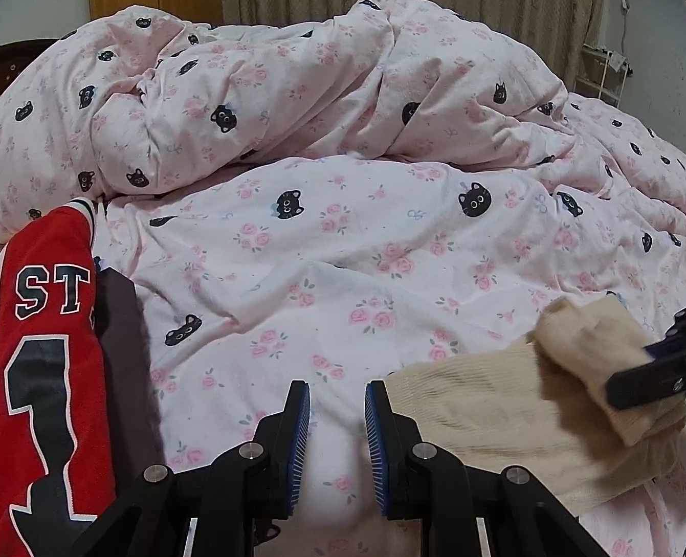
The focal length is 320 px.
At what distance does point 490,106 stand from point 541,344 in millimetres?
255

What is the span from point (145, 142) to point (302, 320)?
0.903 ft

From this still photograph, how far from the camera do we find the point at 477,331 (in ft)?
0.631

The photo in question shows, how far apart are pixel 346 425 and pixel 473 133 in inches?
11.73

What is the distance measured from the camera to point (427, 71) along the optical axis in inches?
10.70

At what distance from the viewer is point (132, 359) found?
0.511 feet

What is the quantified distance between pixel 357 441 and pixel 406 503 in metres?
0.095

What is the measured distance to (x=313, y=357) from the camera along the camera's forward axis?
185mm

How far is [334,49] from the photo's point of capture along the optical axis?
26.9 cm

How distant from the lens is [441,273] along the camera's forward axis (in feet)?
0.799

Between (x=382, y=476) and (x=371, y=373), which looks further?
(x=371, y=373)

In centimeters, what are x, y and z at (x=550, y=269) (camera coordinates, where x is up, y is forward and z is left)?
(1.3, 24.4, -19.2)

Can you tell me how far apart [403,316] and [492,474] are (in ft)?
0.466

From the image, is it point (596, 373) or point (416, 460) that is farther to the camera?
point (596, 373)

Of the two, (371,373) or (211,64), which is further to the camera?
(211,64)

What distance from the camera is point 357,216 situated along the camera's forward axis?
26.3 centimetres

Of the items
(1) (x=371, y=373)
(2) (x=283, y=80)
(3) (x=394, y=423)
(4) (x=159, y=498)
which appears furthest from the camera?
(2) (x=283, y=80)

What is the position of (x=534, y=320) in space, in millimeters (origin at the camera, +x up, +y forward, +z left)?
(-30, 215, -153)

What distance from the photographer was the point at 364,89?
0.313 m

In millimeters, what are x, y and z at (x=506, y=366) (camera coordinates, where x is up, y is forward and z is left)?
(-49, 158, -95)

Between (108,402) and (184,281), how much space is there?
0.122 m

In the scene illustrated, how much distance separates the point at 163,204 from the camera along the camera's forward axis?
0.331 m

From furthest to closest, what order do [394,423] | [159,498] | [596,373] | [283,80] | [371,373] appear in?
[283,80]
[371,373]
[596,373]
[394,423]
[159,498]
